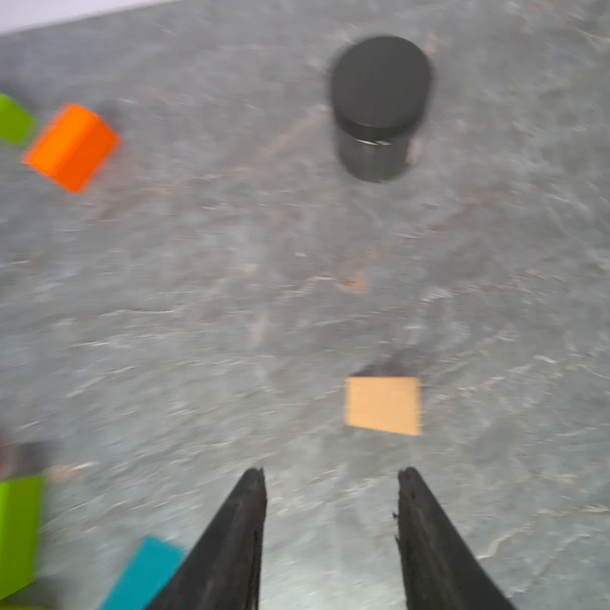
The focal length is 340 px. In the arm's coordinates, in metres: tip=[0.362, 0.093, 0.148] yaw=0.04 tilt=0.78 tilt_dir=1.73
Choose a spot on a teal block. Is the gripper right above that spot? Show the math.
Teal block: pixel (157, 560)
Spot straight below the gripper: (352, 448)
Gap right in the picture ≈ -0.125 m
Gap up in the picture ≈ -0.064 m
Picture right, in the arm's axes = (cos(yaw), sin(yaw)) = (cos(0.04), sin(0.04)) = (0.999, 0.040)
Picture up, in the arm's axes = (-sin(yaw), cos(yaw)) = (-0.040, 0.999)
Move = gap right * picture right + gap up * picture up = -0.125 * (0.999, 0.040) + (-0.064) * (-0.040, 0.999) = (-0.122, -0.069) m
Goal = tip + move = (0.362, 0.093) + (-0.122, -0.069) = (0.240, 0.024) m
Distance to move = sqrt((-0.122)^2 + (-0.069)^2) = 0.140 m
Lined up (within 0.02 m)? 0.140 >= 0.02, so no
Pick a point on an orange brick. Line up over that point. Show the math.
Orange brick: pixel (75, 145)
Spot straight below the gripper: (352, 448)
Gap right in the picture ≈ -0.224 m
Gap up in the picture ≈ 0.217 m
Picture right, in the arm's axes = (cos(yaw), sin(yaw)) = (cos(0.04), sin(0.04)) = (0.999, 0.040)
Picture up, in the arm's axes = (-sin(yaw), cos(yaw)) = (-0.040, 0.999)
Move = gap right * picture right + gap up * picture up = -0.224 * (0.999, 0.040) + 0.217 * (-0.040, 0.999) = (-0.232, 0.208) m
Goal = tip + move = (0.362, 0.093) + (-0.232, 0.208) = (0.130, 0.301) m
Distance to move = sqrt((-0.232)^2 + 0.208^2) = 0.312 m
Already lined up (within 0.02 m)? 0.312 >= 0.02, so no
